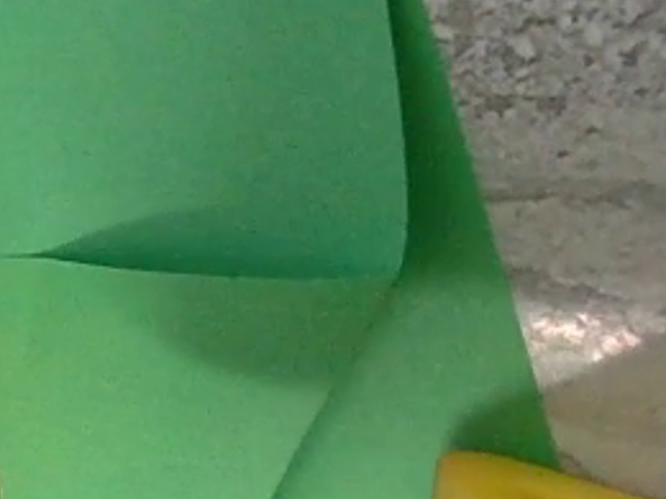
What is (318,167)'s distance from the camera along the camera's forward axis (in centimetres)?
9.1

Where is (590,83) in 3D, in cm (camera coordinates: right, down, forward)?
(1.8, -1.2, 7.3)

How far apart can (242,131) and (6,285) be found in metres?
0.06

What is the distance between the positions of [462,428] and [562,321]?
0.02 m

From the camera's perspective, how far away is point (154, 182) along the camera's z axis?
0.344ft

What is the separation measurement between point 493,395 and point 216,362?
3.4 centimetres

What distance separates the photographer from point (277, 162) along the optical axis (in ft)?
0.31

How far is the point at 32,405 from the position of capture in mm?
143

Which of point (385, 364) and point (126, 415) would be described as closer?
point (385, 364)

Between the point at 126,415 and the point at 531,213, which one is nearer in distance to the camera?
the point at 531,213

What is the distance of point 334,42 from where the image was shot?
8.3 cm

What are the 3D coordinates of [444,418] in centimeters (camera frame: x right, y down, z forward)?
(1.0, 1.5, 9.6)

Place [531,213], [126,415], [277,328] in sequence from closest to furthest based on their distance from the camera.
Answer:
[531,213] < [277,328] < [126,415]

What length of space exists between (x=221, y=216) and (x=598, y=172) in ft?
0.13

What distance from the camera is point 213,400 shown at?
0.380 ft

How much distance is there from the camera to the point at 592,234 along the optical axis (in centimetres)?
7.8

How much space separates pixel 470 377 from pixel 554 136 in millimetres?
26

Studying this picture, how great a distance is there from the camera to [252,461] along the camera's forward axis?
0.12 m

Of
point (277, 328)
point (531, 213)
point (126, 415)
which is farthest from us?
point (126, 415)

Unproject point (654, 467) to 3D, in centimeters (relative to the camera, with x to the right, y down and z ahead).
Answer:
(2.5, 1.7, 8.5)

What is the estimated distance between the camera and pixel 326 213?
0.09 m
